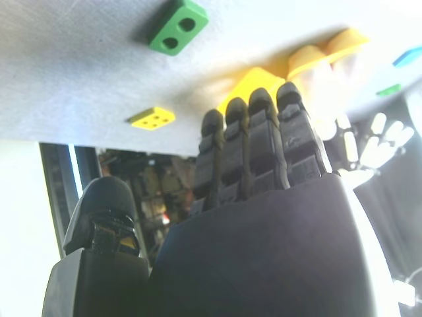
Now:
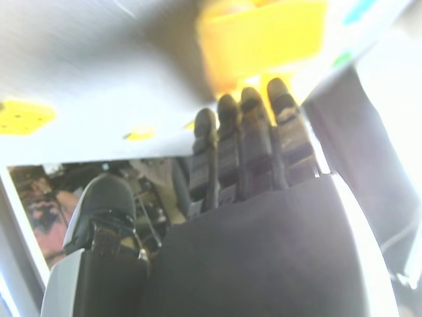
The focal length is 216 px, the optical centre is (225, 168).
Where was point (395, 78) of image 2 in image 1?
out of view
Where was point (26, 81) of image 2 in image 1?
[171, 93]
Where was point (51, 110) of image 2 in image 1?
[171, 111]
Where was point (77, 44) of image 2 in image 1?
[212, 74]
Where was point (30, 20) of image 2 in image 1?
[197, 61]
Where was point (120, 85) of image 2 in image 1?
[220, 99]
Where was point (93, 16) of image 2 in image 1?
[230, 60]
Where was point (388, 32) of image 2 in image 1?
out of view
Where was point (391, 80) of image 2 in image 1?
out of view
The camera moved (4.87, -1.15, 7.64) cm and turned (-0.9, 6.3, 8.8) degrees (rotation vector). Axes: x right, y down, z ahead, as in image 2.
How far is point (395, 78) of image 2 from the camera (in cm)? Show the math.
Match in image 1: out of view, so can't triangulate
Depth by eye ≈ 42.9 cm
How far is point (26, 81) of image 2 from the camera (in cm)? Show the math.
Match in image 1: (171, 93)
Lens distortion: too large to triangulate
Depth by eye ≈ 15.6 cm
